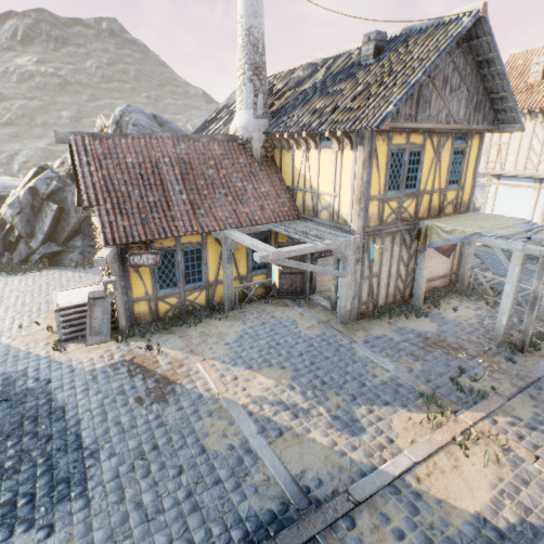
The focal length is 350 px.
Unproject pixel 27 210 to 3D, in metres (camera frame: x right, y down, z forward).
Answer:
(-11.72, -2.95, 16.17)

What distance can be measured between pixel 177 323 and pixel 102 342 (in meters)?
2.18

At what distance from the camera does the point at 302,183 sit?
472 inches

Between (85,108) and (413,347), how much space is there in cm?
7877

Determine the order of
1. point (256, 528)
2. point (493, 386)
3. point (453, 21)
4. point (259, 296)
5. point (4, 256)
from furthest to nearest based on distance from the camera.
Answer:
point (4, 256) > point (259, 296) > point (453, 21) > point (493, 386) > point (256, 528)

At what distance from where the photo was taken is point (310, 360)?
30.9 ft

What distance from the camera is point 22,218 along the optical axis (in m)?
16.1

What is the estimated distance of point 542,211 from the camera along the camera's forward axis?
55.7 feet

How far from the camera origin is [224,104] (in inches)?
739

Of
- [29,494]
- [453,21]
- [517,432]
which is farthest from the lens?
[453,21]

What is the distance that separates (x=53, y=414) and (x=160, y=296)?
13.9ft

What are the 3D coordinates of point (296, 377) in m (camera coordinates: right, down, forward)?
(0.59, 2.60, 8.73)

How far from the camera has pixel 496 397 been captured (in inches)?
318

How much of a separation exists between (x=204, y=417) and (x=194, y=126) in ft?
249

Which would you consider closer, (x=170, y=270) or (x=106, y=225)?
(x=106, y=225)

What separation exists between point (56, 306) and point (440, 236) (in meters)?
12.0

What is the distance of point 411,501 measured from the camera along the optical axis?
230 inches

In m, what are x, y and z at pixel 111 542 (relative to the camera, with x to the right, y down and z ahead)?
(-2.35, 3.92, 5.16)

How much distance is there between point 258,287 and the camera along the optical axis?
41.9ft

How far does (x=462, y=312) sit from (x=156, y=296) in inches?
401

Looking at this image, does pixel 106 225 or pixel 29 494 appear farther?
pixel 106 225

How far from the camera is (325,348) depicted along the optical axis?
9.95 meters

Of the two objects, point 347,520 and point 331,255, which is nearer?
point 347,520
